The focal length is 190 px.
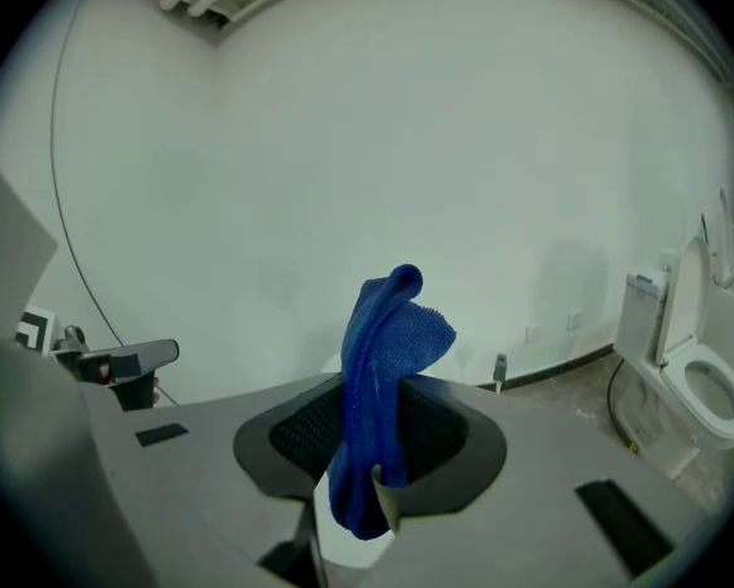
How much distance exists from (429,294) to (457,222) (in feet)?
1.017

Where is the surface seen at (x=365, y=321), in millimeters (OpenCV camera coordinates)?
(-1, 15, 103)

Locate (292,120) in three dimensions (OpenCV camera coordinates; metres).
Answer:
(-0.326, -0.734, 0.609)

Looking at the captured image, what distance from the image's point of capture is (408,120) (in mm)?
544

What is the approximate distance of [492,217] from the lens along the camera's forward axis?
2.032 ft

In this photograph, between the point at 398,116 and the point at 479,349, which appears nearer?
the point at 398,116

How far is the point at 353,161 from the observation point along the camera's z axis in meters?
0.644

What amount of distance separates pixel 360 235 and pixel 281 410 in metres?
0.737

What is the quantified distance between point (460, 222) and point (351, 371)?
733 mm

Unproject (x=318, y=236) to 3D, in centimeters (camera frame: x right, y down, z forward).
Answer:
(-21.0, -24.2, 78.5)

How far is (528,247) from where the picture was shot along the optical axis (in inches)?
24.55

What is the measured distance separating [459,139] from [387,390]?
32.37 inches

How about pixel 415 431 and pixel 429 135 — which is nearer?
pixel 415 431

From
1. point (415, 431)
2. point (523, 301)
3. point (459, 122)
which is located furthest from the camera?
point (523, 301)

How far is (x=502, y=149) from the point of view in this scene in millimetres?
509

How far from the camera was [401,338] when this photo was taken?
10.2 centimetres

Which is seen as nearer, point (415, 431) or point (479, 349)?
point (415, 431)

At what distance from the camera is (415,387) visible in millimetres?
88

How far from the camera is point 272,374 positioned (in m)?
0.917

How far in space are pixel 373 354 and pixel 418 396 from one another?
3.0 cm

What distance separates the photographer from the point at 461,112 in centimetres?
48.9

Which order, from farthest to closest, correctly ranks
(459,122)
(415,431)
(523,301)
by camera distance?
1. (523,301)
2. (459,122)
3. (415,431)

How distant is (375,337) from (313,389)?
4.0cm
